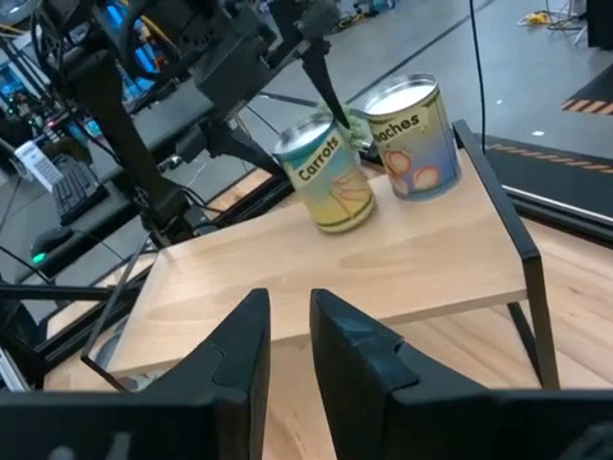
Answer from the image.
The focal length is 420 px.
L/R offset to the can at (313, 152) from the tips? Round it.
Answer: right: 4 cm
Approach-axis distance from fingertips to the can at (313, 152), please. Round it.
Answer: 28 cm
